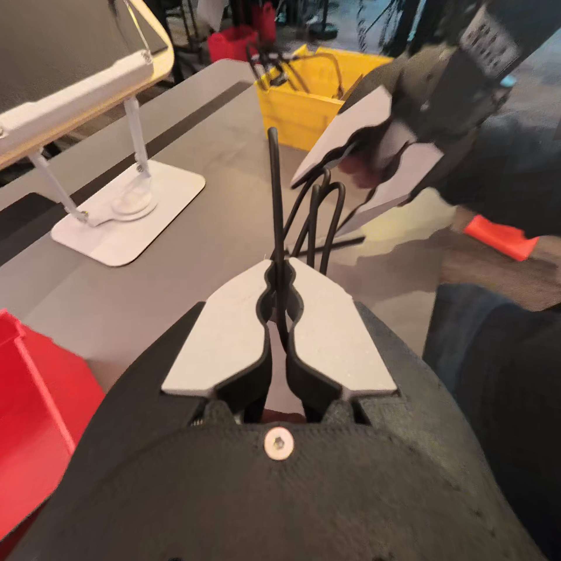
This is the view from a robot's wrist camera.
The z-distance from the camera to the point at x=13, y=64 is 0.225 metres.
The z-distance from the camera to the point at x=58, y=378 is 0.194 metres.
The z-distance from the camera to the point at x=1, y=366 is 0.219 metres.
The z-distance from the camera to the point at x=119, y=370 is 0.271 metres.
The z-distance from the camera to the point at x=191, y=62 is 2.554 metres.
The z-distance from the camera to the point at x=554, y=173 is 0.252 metres.
